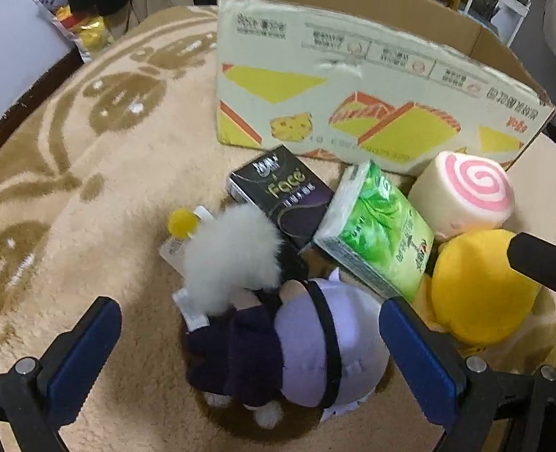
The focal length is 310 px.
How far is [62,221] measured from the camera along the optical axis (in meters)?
0.182

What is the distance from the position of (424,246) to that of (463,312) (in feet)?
0.163

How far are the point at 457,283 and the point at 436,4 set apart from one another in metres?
0.252

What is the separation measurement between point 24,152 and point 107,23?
786 millimetres

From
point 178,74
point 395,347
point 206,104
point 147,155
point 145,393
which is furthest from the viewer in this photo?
point 178,74

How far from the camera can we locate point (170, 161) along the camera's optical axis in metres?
0.206

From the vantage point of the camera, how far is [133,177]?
7.79 inches

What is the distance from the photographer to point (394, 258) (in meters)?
0.160

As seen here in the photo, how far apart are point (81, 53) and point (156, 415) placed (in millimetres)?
1125

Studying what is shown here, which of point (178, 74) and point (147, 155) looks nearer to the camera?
point (147, 155)

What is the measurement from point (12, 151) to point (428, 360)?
1.173ft

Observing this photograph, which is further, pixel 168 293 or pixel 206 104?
pixel 206 104

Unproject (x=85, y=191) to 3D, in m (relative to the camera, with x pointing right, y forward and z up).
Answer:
(-0.142, 0.194, 0.025)

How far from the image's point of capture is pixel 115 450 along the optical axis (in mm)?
122

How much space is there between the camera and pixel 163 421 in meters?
0.137

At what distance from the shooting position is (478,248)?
0.161 meters

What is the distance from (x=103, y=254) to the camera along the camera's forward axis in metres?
0.173

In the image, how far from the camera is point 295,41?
13.8 cm

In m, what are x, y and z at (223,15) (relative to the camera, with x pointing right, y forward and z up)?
(-0.025, 0.126, 0.106)

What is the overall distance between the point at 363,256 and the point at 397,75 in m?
0.102

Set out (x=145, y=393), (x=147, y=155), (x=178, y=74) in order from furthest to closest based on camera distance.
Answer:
(x=178, y=74) → (x=147, y=155) → (x=145, y=393)

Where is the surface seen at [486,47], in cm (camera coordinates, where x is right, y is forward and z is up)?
(21.3, 21.1, 17.1)

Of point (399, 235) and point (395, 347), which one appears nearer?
point (395, 347)
